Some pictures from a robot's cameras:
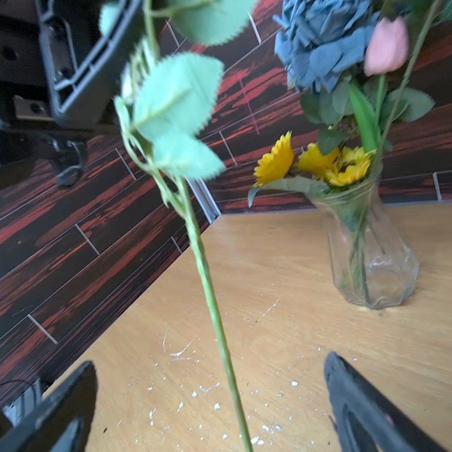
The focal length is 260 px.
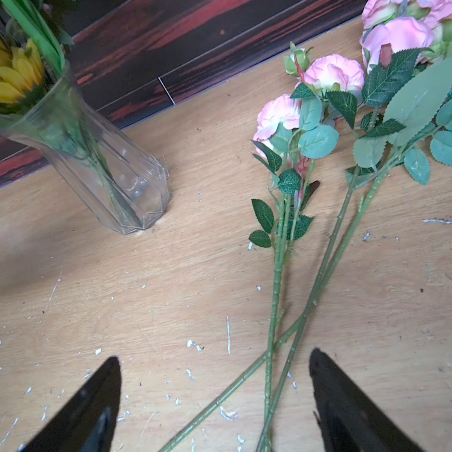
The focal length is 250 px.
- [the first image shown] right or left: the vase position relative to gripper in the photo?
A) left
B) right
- B
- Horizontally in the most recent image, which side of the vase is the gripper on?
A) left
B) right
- B
